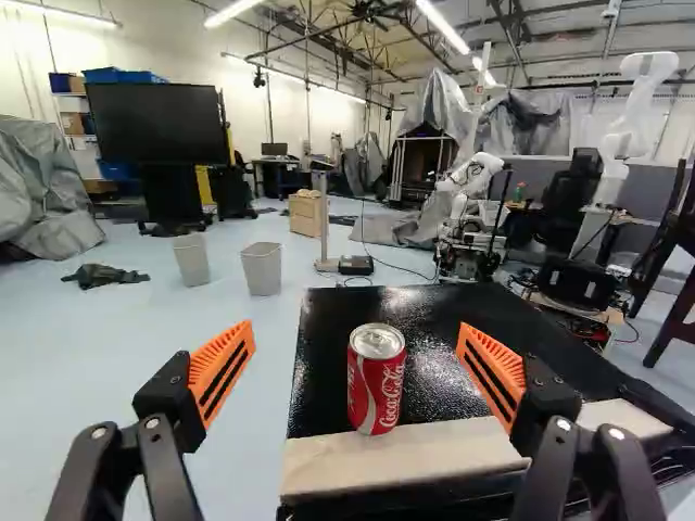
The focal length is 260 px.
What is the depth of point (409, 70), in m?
7.357
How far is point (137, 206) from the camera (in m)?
4.846
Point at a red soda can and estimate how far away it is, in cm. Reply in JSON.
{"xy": [377, 384], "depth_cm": 24.6}
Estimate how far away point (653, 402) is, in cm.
29.8
